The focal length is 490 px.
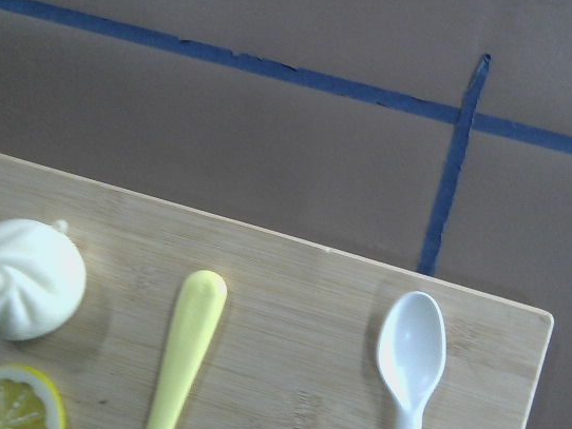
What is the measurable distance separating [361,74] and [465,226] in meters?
0.102

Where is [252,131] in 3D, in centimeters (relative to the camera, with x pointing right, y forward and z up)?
(-1.8, 27.5, 4.6)

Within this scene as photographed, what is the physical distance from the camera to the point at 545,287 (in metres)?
0.260

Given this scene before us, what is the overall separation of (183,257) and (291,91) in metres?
0.109

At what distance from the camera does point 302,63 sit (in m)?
0.276

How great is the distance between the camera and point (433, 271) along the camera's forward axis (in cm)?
26.3

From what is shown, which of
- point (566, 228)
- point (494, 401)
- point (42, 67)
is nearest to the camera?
point (494, 401)

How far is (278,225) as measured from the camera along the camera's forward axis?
269mm

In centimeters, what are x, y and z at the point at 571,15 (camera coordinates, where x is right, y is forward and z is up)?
(16.0, 27.1, 11.2)

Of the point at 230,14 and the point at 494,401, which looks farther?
the point at 230,14

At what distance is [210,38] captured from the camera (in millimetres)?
280

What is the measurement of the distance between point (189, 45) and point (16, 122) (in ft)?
0.350

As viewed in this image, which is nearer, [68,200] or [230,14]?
[68,200]

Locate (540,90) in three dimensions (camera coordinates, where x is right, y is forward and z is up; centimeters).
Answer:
(14.1, 26.8, 6.9)

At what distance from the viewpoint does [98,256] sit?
0.840 feet

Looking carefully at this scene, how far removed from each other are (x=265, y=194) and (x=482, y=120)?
0.416 ft

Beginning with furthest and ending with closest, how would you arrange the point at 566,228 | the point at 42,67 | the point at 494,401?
the point at 42,67
the point at 566,228
the point at 494,401

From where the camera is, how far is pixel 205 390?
0.248 meters

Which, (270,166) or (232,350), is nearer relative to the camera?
(232,350)

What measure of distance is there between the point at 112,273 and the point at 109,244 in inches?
0.60

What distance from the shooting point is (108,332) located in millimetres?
252

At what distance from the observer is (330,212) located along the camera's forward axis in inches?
10.57

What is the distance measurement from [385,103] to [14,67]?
0.212 metres
